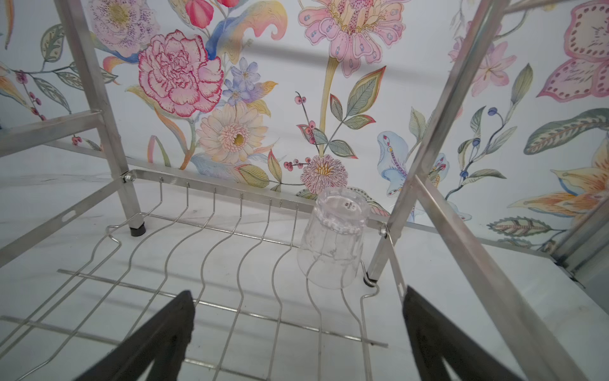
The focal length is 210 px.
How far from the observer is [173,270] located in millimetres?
248

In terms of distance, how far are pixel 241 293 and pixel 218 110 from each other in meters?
0.30

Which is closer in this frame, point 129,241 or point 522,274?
point 129,241

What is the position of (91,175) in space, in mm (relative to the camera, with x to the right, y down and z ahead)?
(-348, -8, 362)

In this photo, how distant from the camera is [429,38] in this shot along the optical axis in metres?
0.31

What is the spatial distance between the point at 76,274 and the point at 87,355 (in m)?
0.09

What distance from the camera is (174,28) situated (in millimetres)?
345

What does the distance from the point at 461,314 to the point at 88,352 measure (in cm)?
38.3

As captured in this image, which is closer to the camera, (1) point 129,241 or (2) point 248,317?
(2) point 248,317

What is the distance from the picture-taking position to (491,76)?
1.030ft

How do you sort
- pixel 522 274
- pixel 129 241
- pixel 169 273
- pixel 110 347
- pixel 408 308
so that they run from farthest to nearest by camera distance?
pixel 522 274
pixel 129 241
pixel 169 273
pixel 110 347
pixel 408 308

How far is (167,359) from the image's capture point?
80mm

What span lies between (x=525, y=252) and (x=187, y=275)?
576 millimetres

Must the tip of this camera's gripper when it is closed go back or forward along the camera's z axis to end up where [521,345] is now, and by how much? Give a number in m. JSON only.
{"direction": "back", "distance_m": 0.020}

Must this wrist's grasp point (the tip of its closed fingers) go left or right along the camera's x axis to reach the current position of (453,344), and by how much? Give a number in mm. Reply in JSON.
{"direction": "right", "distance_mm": 50}

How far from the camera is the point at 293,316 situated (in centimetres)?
22.7

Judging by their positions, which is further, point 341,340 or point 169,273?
point 169,273

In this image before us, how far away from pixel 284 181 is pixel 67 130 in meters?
0.31

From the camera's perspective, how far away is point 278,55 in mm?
344

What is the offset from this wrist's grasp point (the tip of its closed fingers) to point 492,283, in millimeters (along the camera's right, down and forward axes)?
(89, -8, 1)

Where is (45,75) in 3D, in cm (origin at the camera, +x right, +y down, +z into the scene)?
(-48.1, -18.8, 40.8)

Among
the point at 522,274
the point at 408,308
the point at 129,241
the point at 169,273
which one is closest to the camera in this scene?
the point at 408,308

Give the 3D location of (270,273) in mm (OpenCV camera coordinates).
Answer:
(-32, 107, 264)

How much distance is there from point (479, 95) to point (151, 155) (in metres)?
0.61

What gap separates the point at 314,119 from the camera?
1.252 feet

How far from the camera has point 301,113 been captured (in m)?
0.38

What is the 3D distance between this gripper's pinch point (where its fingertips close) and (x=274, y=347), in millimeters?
142
